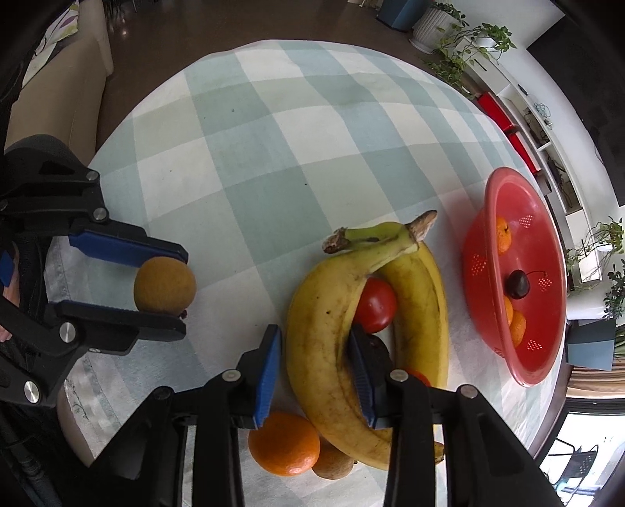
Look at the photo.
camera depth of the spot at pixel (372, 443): 8.9 cm
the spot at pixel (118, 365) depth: 10.1 cm
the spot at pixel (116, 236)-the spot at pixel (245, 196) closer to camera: the spot at pixel (116, 236)
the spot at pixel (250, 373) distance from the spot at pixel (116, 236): 7.3 cm
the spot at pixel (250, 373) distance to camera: 7.6 cm
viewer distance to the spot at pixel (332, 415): 9.2 cm
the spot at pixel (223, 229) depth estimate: 13.4 cm
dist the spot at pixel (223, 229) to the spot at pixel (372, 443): 14.2 cm
